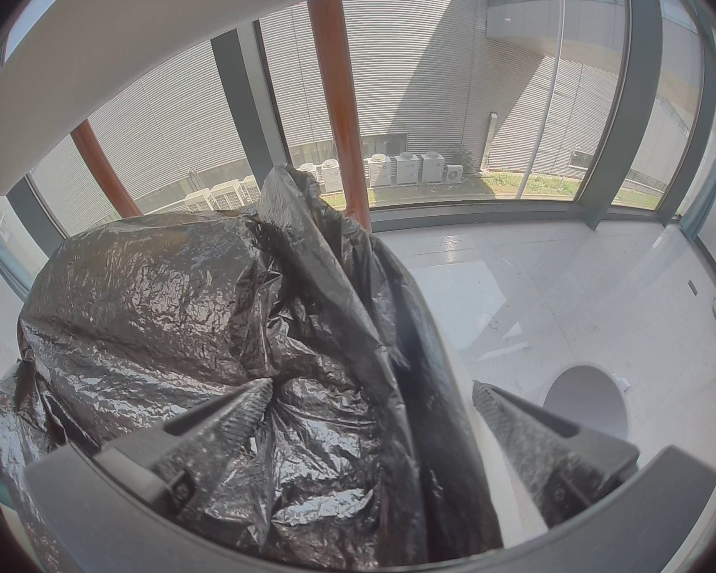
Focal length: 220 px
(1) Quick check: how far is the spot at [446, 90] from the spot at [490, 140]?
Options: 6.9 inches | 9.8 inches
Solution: 9.8 inches
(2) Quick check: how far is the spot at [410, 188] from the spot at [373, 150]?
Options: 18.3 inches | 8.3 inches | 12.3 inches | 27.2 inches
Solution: 8.3 inches
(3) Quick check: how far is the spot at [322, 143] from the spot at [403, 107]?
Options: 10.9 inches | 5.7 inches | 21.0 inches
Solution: 10.9 inches
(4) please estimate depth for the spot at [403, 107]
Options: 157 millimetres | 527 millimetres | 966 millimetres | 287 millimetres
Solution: 527 millimetres
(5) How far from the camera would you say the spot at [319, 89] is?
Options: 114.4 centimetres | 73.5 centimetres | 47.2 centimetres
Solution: 47.2 centimetres
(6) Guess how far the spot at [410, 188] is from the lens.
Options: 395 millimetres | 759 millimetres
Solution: 759 millimetres
